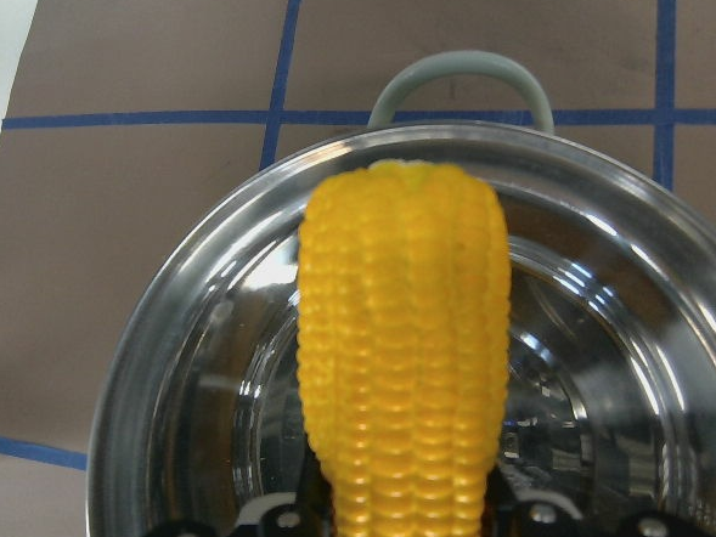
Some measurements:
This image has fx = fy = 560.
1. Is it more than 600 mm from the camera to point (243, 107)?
no
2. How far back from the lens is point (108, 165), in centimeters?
Approximately 40.4 cm.
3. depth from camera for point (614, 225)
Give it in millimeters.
The depth is 191 mm.
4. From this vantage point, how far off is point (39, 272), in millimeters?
About 399 mm from the camera.
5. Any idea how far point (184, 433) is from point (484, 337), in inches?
About 6.4 in apart.
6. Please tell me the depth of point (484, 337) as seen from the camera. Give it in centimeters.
12.2 cm or so.
